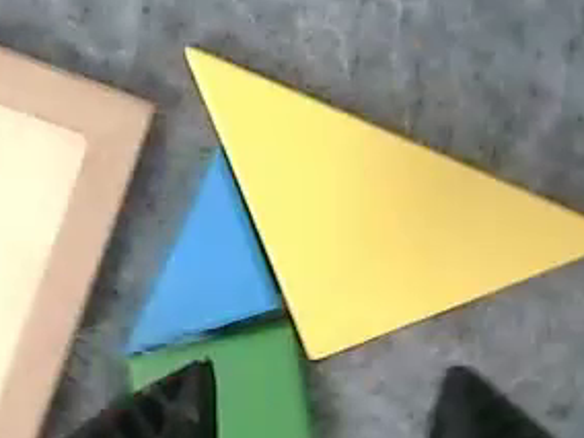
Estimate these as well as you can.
**Question:** Say the depth of the blue triangle at (x=210, y=284). Report lengths in metres. Leave out the unit.
**Answer:** 0.186

**Question:** Determine the distance from the spot at (x=543, y=136) to the green square at (x=256, y=412). Report lengths in metres. Leave out the unit.
**Answer:** 0.081

**Question:** The yellow triangle at (x=379, y=225) from the blue triangle at (x=210, y=284), distance? Report lengths in metres. Leave out the unit.
**Answer:** 0.036

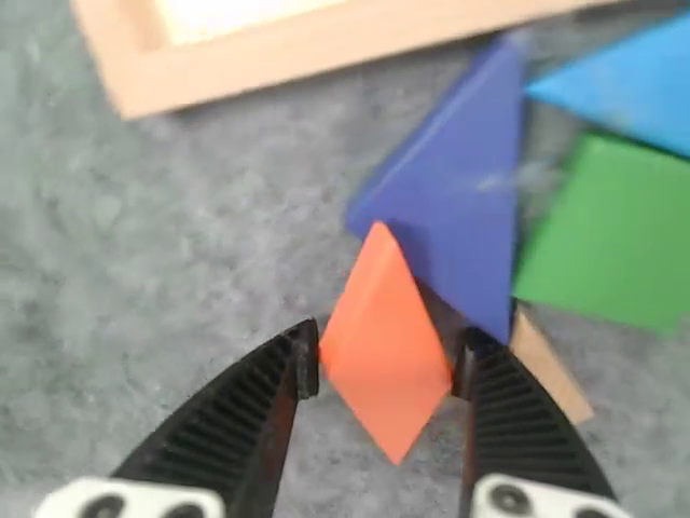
**Question:** Say the depth of the wooden tray at (x=291, y=48). Report lengths in metres. Leave out the unit.
**Answer:** 0.084

**Question:** Determine the distance from the green square at (x=610, y=237) to the dark blue triangle at (x=458, y=206). Report lengths in metres. Leave out the unit.
**Answer:** 0.030

**Question:** The wooden tray at (x=291, y=48) from the spot at (x=370, y=370), distance? Report lengths in metres. Leave out the unit.
**Answer:** 0.067

